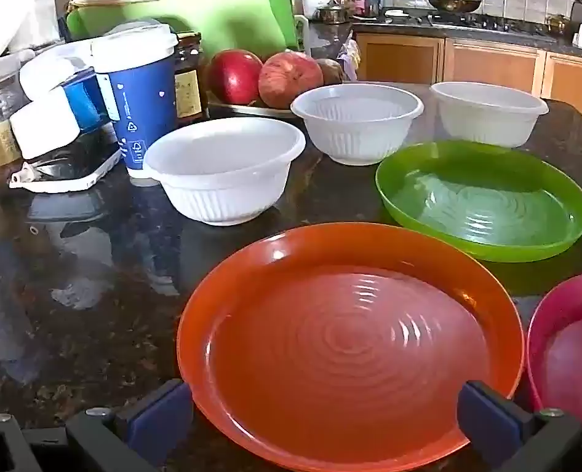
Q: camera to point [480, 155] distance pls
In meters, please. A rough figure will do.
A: 0.43 meters
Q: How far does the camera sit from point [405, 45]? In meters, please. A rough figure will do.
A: 2.42 meters
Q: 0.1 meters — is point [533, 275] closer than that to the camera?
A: no
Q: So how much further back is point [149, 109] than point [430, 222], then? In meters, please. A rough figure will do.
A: 0.07 meters
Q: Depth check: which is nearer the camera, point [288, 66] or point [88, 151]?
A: point [88, 151]
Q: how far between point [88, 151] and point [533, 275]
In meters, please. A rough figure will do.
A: 0.45 meters
